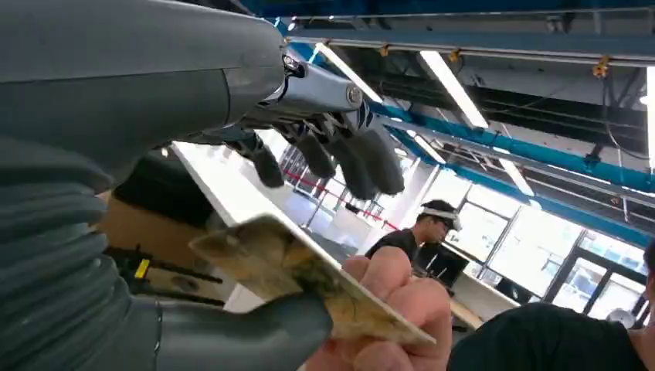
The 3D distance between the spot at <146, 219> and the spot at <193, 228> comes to 4.0 inches.
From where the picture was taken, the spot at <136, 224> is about 29.0 inches away.
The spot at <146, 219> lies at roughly 29.3 inches from the camera.
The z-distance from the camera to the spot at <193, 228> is 31.1 inches.
